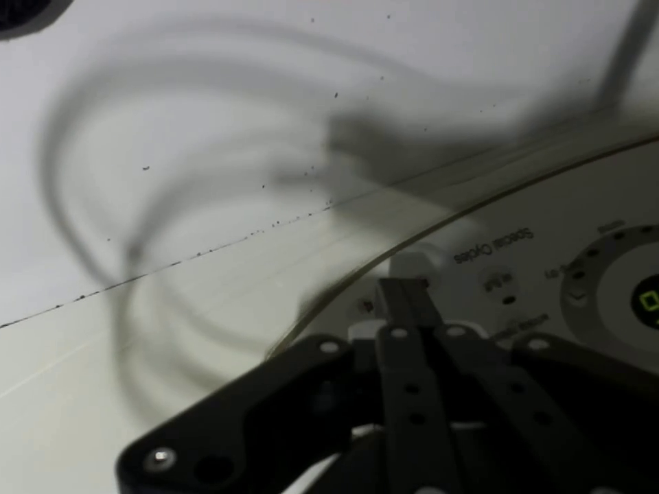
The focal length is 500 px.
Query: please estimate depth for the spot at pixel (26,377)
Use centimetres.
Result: Approx. 20.8 cm
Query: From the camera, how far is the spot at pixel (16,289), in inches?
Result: Approx. 8.3 in
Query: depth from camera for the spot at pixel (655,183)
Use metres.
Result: Approx. 0.261 m
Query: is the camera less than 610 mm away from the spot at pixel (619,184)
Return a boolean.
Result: True
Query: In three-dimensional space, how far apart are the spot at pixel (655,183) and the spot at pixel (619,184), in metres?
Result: Approx. 0.018 m
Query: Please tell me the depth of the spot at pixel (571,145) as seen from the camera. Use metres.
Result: Approx. 0.273 m
